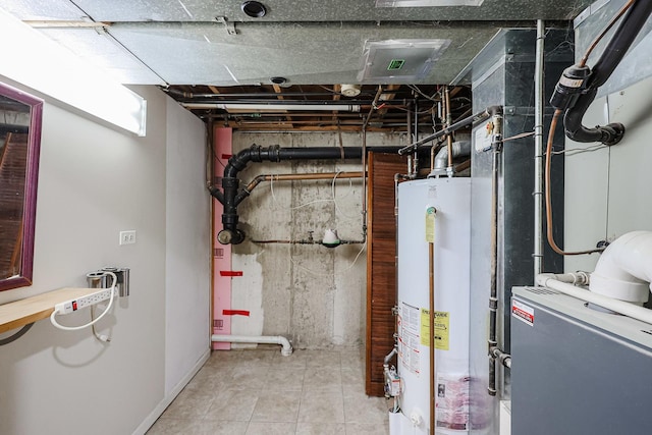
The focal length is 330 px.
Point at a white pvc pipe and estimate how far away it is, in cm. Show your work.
Position in the image: (257, 340)
Edge pixels: (211, 335), (291, 345)
Size in pixels = sqrt((291 - 211)^2 + (345 - 335)^2) = 81 px
Real size ≈ 84.5 cm
Depth = focal length * real size / size in pixels = 330 * 84.5 / 81 = 344.3 cm
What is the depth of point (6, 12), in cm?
149.9
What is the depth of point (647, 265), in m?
1.018
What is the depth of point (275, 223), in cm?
354.4
